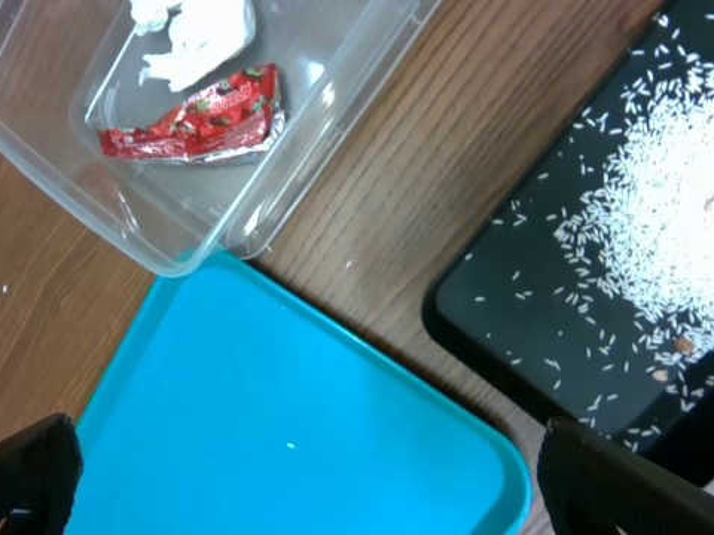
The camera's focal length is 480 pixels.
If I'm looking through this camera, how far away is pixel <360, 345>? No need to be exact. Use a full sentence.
Pixel <360, 345> appears at a camera distance of 34 centimetres.
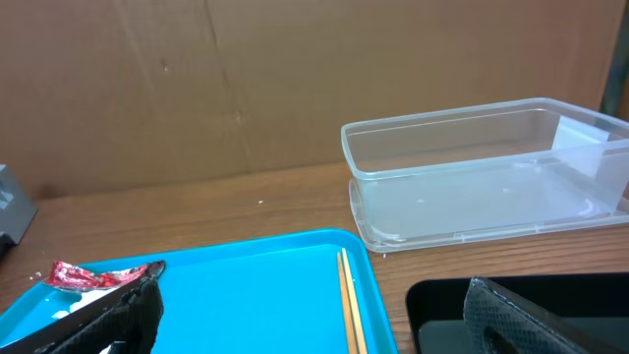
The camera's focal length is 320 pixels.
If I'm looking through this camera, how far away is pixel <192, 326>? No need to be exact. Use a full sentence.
Pixel <192, 326> appears at a camera distance of 32 centimetres.
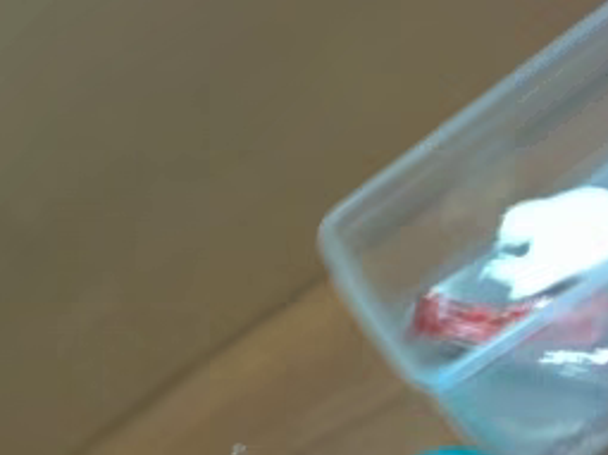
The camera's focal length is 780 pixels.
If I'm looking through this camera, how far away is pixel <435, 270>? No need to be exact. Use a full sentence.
Pixel <435, 270> appears at a camera distance of 57 centimetres.
